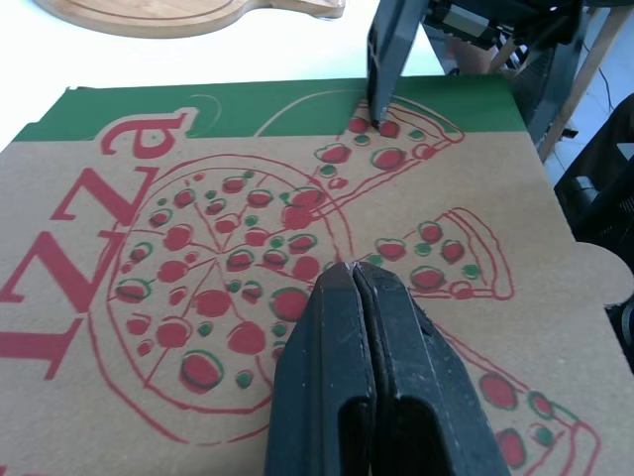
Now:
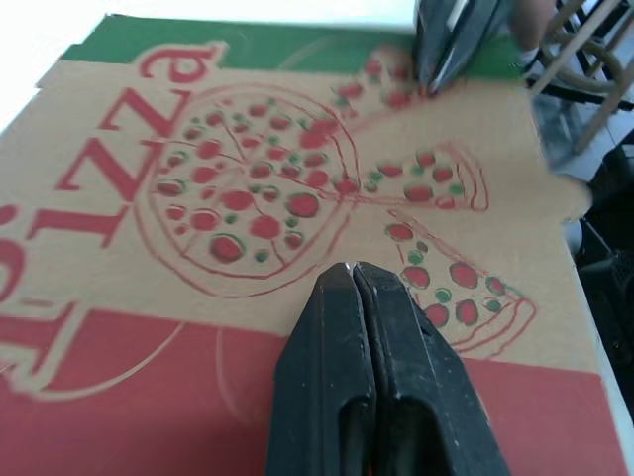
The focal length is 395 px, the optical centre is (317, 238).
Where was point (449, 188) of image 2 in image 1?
[463, 270]
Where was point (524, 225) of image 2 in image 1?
[561, 314]
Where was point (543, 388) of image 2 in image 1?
out of view
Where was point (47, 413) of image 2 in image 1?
out of view
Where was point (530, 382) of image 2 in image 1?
out of view
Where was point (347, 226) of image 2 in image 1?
hidden
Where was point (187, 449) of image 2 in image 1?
out of view
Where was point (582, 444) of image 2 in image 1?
out of view
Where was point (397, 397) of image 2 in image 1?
on the gripper
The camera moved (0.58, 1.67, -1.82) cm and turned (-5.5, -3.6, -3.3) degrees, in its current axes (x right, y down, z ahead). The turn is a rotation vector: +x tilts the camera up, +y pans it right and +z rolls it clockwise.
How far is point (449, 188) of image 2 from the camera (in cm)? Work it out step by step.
Match in image 1: (463, 270)
Lens distortion: small
Without the rotation = (463, 270) rotated by (5.5, 3.6, 3.3) degrees = (490, 242)
Shift in y = 242 - 188 = 54 px
Pixels from centre = 242 - 238 = 4 px
Depth = (focal length * move down - pixels from centre * move ahead) / shift = (395 * 1.67 - 4 * (-1.82)) / 54 = (659.65 - (-7.28)) / 54 = 666.93 / 54 = 12.4 cm
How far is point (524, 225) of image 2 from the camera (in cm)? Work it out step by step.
Match in image 1: (561, 314)
Lens distortion: small
Without the rotation = (561, 314) rotated by (5.5, 3.6, 3.3) degrees = (589, 293)
Shift in y = 293 - 225 = 68 px
Pixels from centre = 293 - 238 = 55 px
Depth = (focal length * move down - pixels from centre * move ahead) / shift = (395 * 1.67 - 55 * (-1.82)) / 68 = (659.65 - (-100.1)) / 68 = 759.75 / 68 = 11.2 cm
